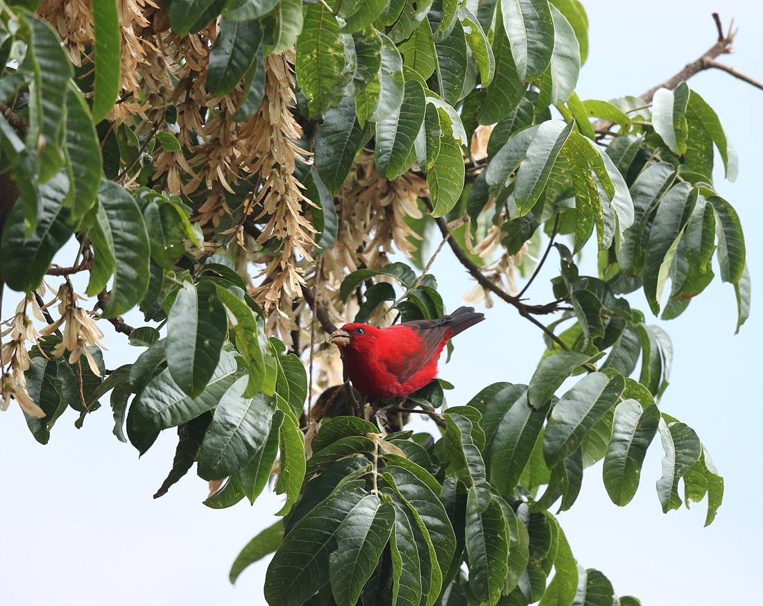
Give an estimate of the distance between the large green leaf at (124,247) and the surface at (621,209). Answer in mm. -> 541mm
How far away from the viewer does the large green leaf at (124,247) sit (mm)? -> 856mm
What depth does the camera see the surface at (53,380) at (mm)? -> 1085mm
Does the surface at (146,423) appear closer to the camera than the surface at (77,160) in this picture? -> no
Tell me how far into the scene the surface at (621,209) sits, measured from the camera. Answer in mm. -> 1118mm
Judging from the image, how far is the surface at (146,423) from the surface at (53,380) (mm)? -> 206mm
